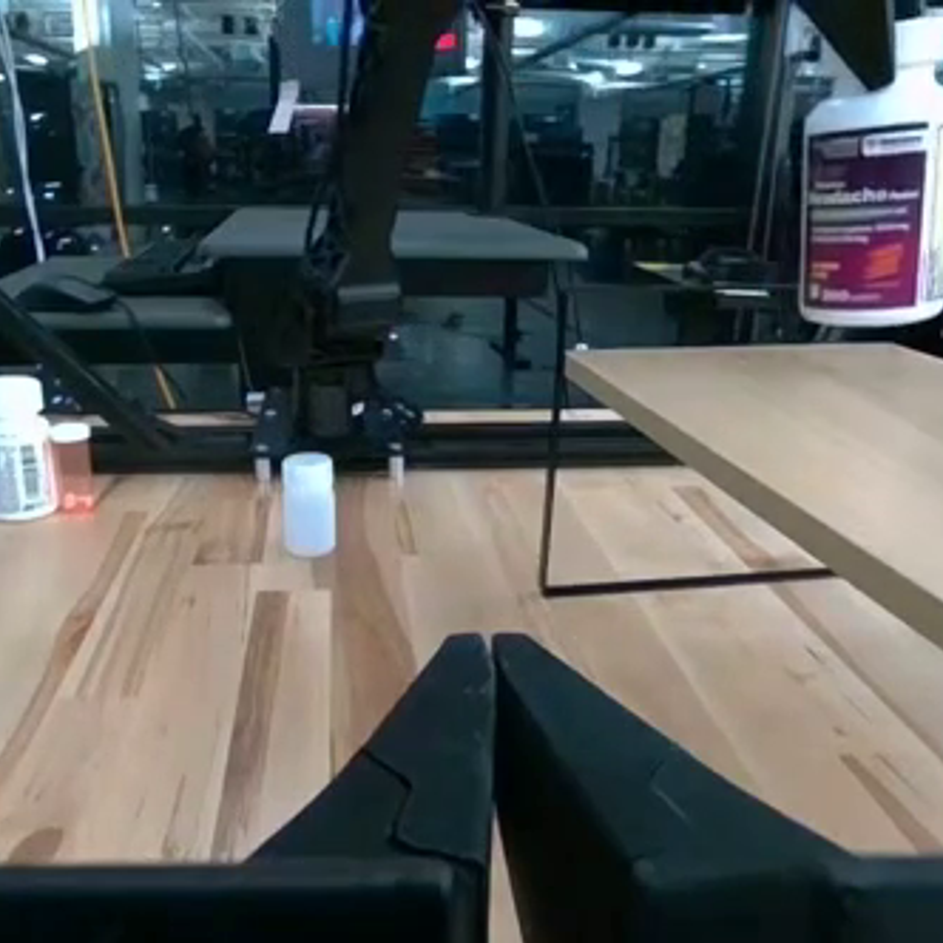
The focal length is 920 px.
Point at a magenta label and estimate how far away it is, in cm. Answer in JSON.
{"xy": [864, 166], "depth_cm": 42.1}
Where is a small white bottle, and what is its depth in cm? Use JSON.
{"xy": [7, 396], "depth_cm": 62.3}
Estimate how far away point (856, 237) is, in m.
0.430
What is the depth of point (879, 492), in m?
0.286
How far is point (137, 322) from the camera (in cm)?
109.8
